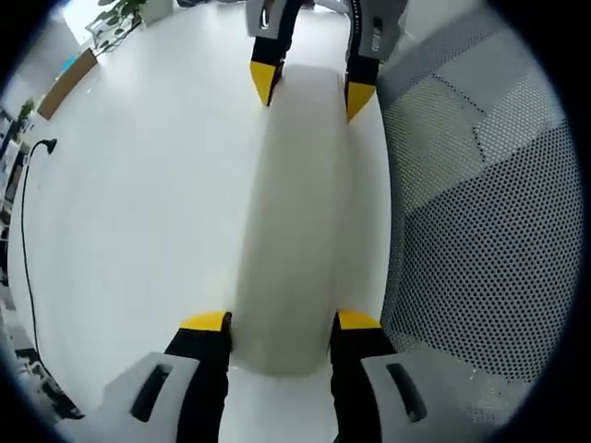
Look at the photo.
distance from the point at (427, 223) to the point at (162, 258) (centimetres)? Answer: around 21.3 cm
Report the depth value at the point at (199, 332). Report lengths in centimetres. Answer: around 7.4 cm
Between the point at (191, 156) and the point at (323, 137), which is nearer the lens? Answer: the point at (323, 137)
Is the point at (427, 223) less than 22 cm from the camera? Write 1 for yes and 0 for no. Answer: 1
